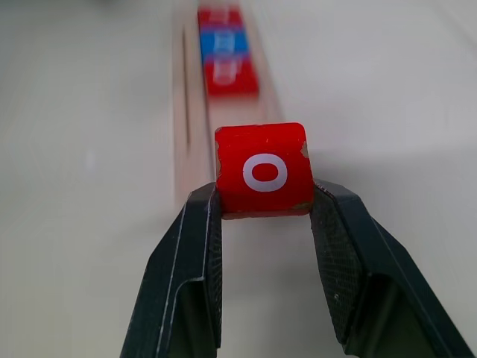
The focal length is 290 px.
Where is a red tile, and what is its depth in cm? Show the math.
Location: (264, 177)
Opposite edges: (217, 173), (310, 167)
Size in pixels = √((310 - 217)² + (173 - 167)²) = 93 px
Physical size ≈ 3.0 cm
Distance from the camera = focal length × physical size / size in pixels = 290 × 3.0 / 93 = 9.4 cm
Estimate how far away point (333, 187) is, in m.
0.085
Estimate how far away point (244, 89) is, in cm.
18.5
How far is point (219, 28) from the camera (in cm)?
21.3
